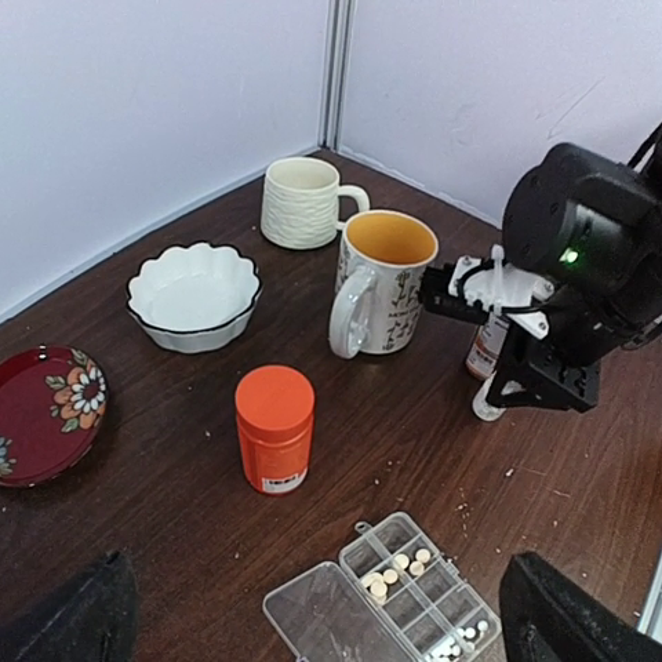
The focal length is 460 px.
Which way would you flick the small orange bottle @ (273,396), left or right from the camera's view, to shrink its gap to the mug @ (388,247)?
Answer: right
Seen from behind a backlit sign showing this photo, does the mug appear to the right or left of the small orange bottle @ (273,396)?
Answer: left
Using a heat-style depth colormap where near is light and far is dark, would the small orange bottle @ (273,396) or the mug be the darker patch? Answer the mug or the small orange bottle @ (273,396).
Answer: the mug
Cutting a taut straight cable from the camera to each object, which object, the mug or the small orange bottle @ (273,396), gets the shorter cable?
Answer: the small orange bottle
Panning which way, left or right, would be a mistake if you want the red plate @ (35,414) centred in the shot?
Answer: right
